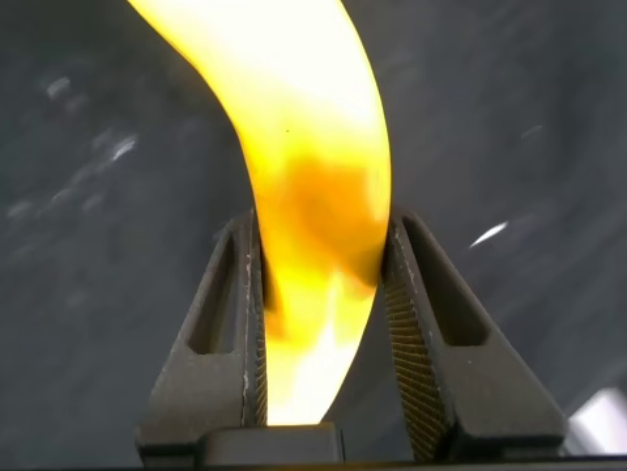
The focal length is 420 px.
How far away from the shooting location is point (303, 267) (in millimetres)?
105

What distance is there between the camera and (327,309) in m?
0.11

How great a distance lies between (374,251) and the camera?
108 millimetres

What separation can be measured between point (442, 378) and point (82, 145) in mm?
177

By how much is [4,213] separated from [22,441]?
107mm

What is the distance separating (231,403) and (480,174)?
9.95 inches

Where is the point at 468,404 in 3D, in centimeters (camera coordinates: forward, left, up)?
(6.8, -2.4, -2.6)

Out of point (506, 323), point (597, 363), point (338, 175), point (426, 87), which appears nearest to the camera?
point (338, 175)

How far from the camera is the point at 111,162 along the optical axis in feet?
0.61

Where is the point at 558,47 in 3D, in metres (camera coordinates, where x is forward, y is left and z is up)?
(0.292, -0.163, 0.125)

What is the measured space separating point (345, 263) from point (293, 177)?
2.6cm

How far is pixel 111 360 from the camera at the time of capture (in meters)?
0.20

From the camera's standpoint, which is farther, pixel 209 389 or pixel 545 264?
pixel 545 264

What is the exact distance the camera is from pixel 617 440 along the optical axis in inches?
17.63

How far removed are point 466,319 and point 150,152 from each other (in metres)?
0.16

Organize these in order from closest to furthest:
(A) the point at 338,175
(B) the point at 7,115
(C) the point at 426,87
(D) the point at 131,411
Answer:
(A) the point at 338,175 < (B) the point at 7,115 < (D) the point at 131,411 < (C) the point at 426,87

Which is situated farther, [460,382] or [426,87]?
[426,87]

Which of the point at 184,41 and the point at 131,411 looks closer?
the point at 184,41

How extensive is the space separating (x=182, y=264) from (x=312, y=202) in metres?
0.13

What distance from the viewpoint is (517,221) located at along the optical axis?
0.30 meters

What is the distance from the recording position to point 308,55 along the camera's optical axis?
0.09 metres

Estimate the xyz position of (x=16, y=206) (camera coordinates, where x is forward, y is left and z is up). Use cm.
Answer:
(17.2, 12.9, 1.3)

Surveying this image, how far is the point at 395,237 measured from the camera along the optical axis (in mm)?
106
